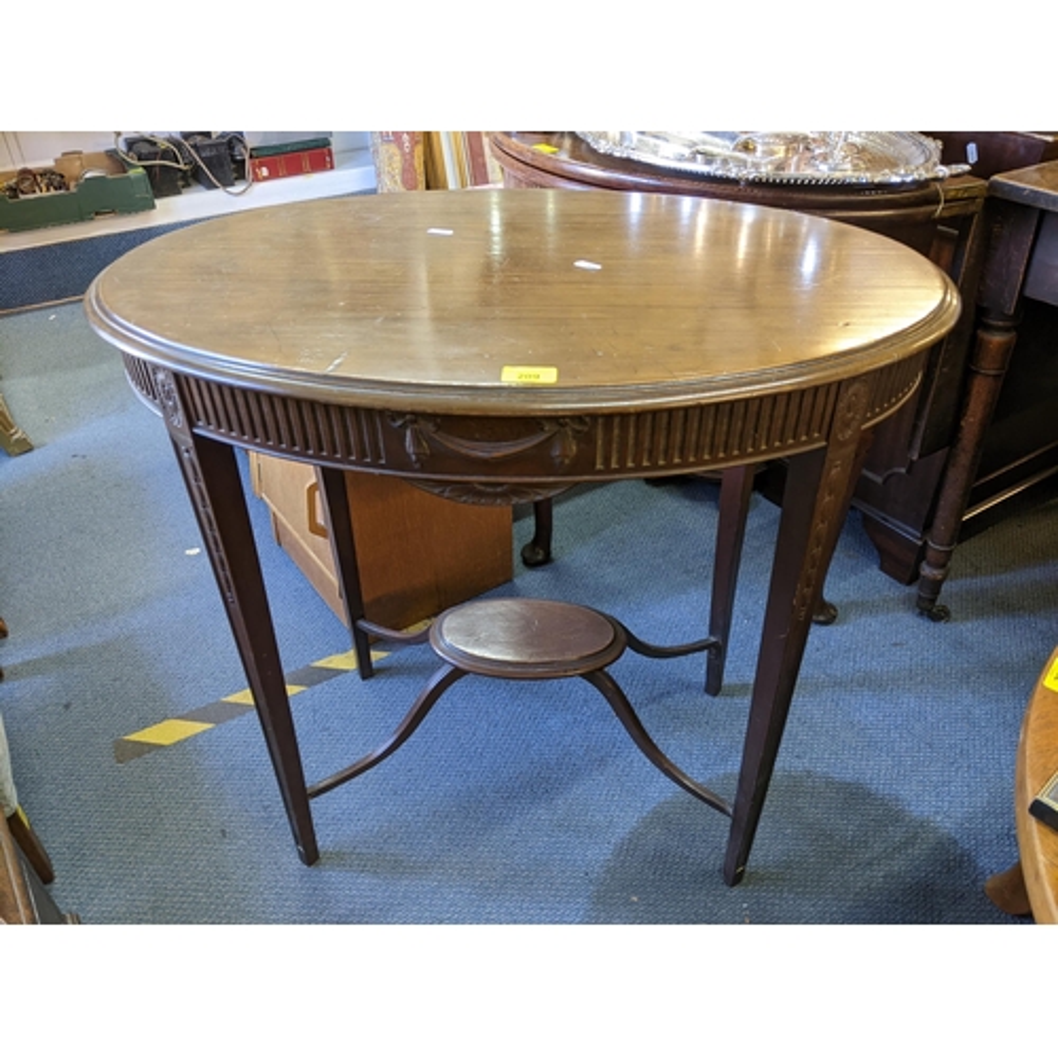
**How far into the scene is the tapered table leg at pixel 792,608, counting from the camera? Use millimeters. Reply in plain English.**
The tapered table leg at pixel 792,608 has a depth from the camera of 1301 mm.

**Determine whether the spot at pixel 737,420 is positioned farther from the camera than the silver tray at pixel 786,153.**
nope

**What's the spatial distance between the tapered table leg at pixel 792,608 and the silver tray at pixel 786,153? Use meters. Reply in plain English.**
The Euclidean distance from the tapered table leg at pixel 792,608 to the silver tray at pixel 786,153 measures 0.753 m.

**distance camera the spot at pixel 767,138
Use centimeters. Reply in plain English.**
The camera is separated from the spot at pixel 767,138 by 175.1 cm.

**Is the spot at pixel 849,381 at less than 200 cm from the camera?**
yep

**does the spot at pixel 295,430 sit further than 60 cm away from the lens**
yep

